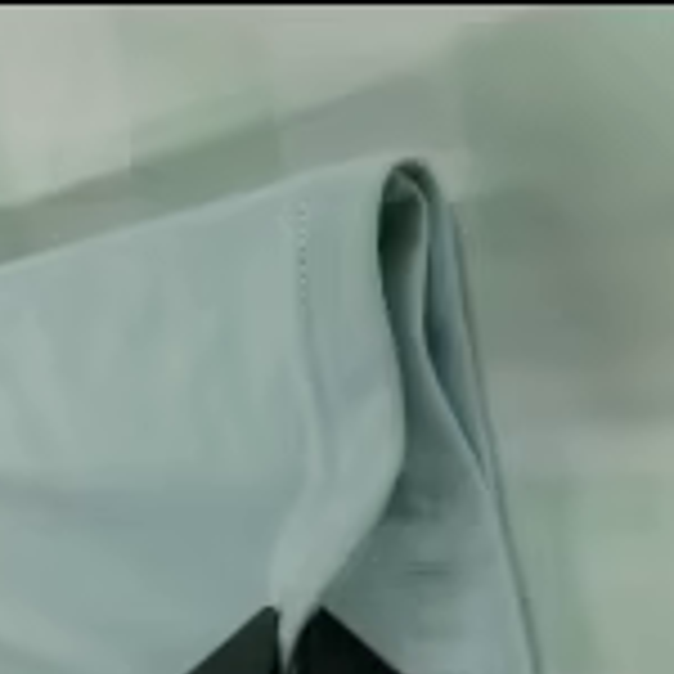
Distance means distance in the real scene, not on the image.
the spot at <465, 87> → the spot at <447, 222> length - 2 cm
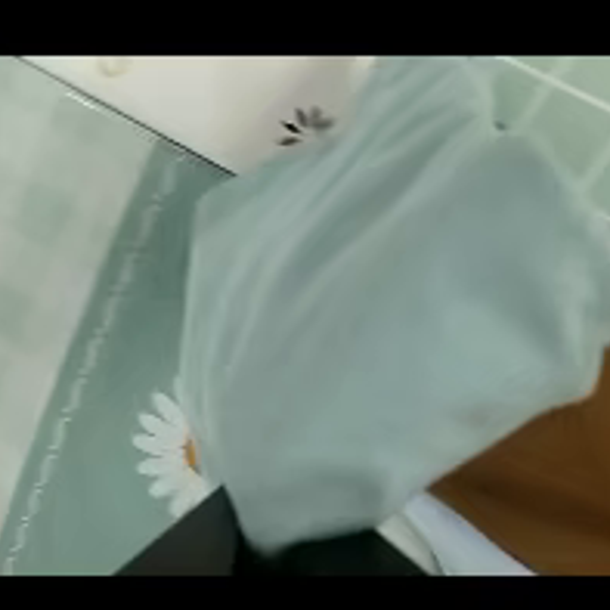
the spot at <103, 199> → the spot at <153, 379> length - 14 cm
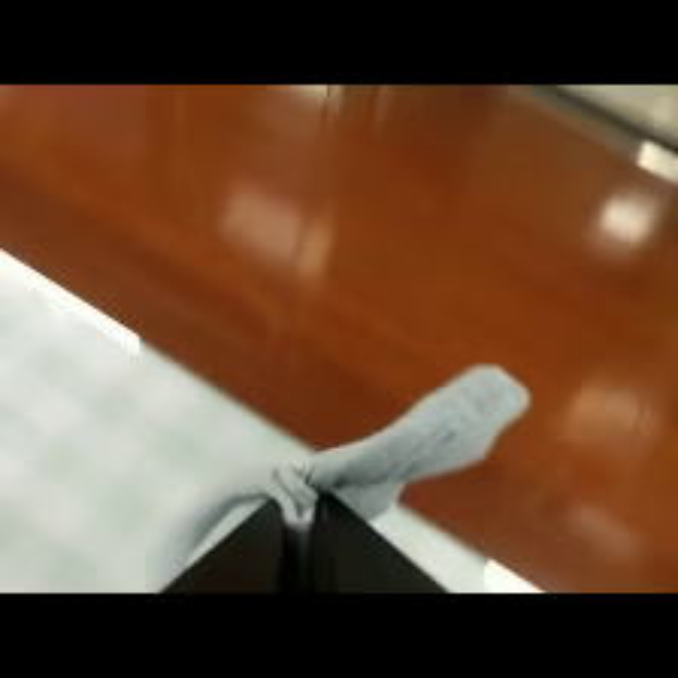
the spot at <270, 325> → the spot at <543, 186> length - 37 cm
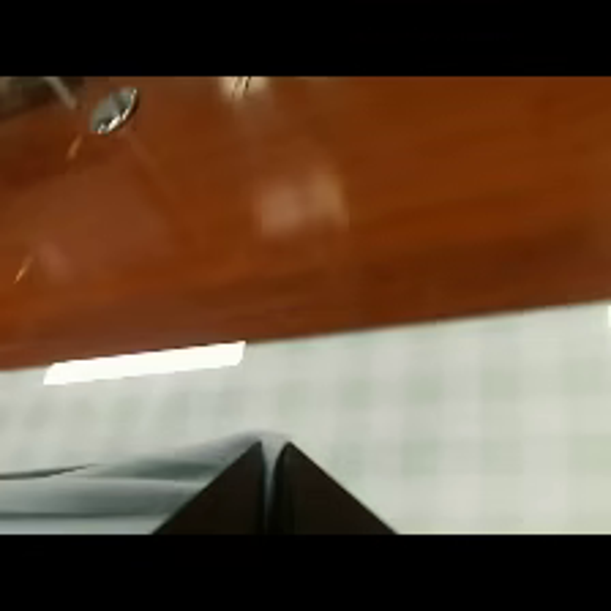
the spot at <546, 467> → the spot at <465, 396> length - 9 cm
